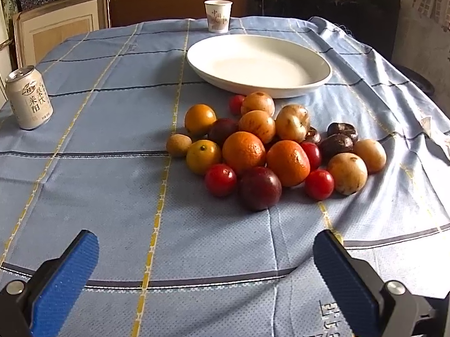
[request] Taking image rows numbered from the top, is the row of the cup minus the row of the tan fruit near 256,123 positive or negative? Answer in JSON.
[reply] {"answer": "negative"}
[request] With focus locked on the tan fruit near 256,123, does the cup sit behind the focus or in front of the focus? Answer in JSON.
[reply] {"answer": "behind the focus"}
